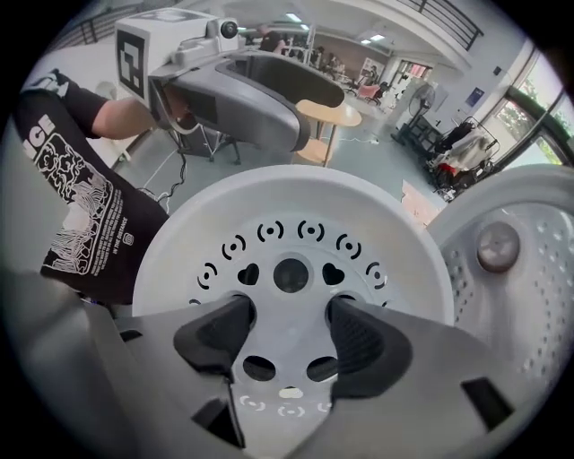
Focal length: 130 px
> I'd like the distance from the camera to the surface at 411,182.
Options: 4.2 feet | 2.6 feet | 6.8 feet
6.8 feet
